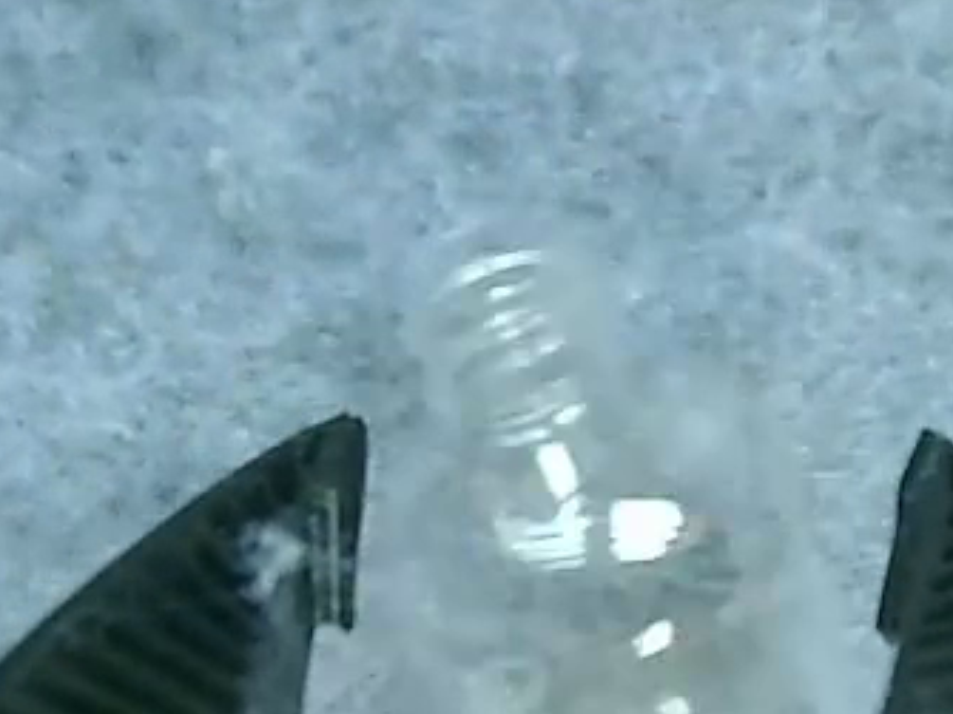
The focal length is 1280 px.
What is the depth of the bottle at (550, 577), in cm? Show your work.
Physical span ≈ 4.6 cm
Edges: (415, 595), (796, 547)
Span in pixels = √((796 − 415)² + (595 − 547)²) = 384 px
Depth = focal length × physical span ÷ span in pixels = 1280 × 4.6 ÷ 384 = 15.3 cm
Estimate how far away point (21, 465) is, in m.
0.151
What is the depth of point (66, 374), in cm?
14.5
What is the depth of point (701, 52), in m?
0.126
